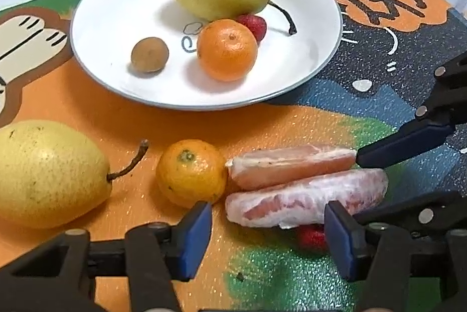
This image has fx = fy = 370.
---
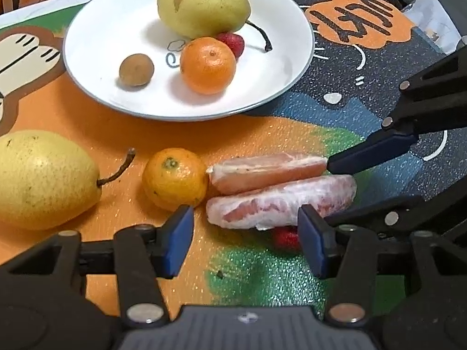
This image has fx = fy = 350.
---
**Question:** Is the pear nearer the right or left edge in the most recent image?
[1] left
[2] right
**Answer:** 1

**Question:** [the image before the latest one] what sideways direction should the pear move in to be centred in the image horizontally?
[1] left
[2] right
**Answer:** 2

